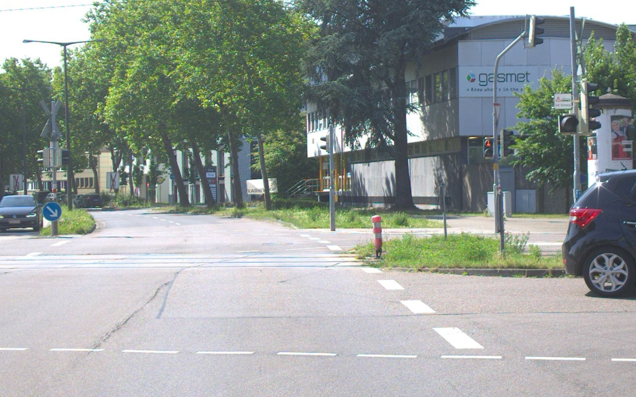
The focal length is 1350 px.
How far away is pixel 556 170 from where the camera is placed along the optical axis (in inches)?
2184

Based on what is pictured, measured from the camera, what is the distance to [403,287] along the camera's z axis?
18.4 metres

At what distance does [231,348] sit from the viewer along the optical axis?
39.6 ft

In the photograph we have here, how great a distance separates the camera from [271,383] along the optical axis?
10103mm

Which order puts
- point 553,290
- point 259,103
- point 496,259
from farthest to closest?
point 259,103 → point 496,259 → point 553,290

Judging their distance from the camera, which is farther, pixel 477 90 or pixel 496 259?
pixel 477 90

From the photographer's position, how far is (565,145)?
55468mm

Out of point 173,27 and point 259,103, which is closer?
point 259,103

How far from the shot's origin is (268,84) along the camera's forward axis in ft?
205

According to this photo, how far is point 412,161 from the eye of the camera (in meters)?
68.8

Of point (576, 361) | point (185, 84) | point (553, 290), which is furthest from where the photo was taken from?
point (185, 84)

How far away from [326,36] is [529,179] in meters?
11.9

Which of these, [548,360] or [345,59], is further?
[345,59]

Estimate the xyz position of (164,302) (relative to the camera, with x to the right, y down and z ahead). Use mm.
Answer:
(-1900, 1279, 16718)

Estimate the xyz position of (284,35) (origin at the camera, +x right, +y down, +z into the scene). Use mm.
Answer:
(-1535, -7409, 61758)

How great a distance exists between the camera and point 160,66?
238 ft

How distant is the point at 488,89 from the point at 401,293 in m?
49.9

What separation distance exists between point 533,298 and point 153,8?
2373 inches

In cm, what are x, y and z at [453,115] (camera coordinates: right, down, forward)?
(699, -425, 6954)

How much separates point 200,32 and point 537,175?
1701 cm

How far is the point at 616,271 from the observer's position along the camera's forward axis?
647 inches

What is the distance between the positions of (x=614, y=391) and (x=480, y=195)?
190 feet

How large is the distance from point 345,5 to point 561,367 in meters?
55.7
